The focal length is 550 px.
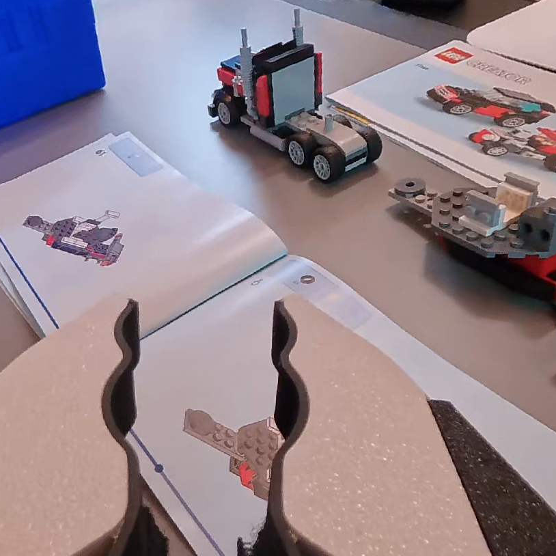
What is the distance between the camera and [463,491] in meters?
0.08

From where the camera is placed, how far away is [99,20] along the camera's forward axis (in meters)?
0.63

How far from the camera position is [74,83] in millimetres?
454

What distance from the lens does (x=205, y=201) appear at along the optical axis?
334mm

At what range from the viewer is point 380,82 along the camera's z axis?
433 millimetres

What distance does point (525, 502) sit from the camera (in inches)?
3.07
